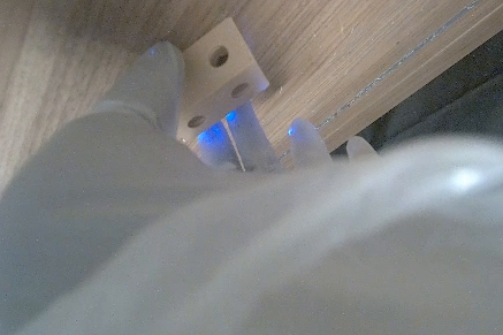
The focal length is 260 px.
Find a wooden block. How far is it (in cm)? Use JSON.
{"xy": [226, 78], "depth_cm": 12.7}
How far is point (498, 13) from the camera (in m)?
0.363
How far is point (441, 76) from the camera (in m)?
0.521
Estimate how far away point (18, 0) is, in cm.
8.3
